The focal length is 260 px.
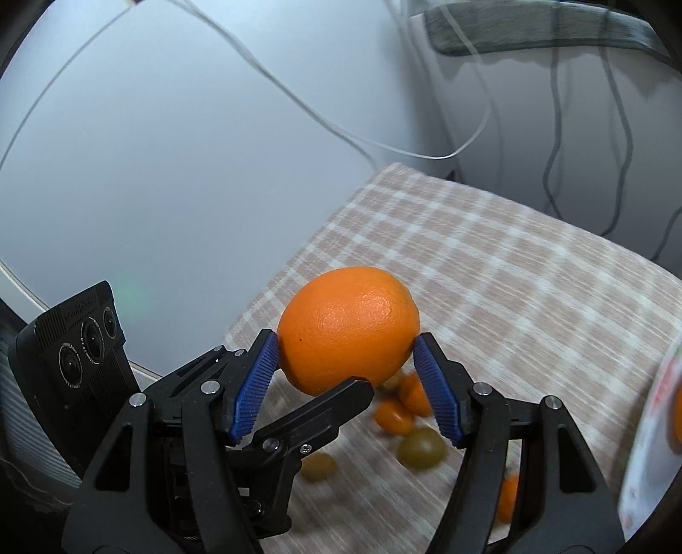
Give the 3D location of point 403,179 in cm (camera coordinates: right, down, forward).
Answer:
(7.7, -11.6, 31.8)

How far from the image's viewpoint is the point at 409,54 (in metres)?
0.306

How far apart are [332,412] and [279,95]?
0.303 m

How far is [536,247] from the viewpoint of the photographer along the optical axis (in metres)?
0.183

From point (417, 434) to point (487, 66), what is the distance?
43.4 cm

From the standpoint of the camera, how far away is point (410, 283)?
0.760 ft

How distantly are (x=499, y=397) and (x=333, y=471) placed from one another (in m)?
0.154

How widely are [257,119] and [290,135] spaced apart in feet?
0.152

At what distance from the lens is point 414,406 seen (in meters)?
0.148

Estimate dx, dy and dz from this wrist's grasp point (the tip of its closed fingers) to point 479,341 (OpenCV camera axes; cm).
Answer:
(10.0, 1.7, 4.2)

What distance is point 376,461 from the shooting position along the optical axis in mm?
152

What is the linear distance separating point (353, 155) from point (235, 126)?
0.165 m

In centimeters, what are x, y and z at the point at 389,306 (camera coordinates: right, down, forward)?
(1.9, 1.5, 10.8)

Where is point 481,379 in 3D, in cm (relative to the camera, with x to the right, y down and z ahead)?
(9.7, 7.8, 15.5)

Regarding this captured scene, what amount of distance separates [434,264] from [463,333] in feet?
0.238

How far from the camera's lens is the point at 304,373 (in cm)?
10.6

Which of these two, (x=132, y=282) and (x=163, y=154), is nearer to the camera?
(x=163, y=154)

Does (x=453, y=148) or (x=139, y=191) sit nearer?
(x=139, y=191)

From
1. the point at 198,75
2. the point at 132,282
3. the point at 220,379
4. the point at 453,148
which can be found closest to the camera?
the point at 220,379

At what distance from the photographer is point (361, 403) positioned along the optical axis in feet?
0.327

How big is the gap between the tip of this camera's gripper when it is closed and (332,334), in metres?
0.029

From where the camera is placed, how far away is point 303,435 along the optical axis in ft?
0.274

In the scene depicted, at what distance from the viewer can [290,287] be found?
1.005 feet

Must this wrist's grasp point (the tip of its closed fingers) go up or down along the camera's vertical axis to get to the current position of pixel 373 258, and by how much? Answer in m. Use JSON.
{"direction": "up", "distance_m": 0.048}

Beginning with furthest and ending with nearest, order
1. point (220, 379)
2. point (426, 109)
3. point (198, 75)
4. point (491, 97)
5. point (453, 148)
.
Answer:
point (453, 148), point (426, 109), point (491, 97), point (198, 75), point (220, 379)

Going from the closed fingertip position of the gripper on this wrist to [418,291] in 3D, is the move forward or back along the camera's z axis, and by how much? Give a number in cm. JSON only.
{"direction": "forward", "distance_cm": 9.4}

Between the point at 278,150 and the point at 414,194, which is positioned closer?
the point at 278,150
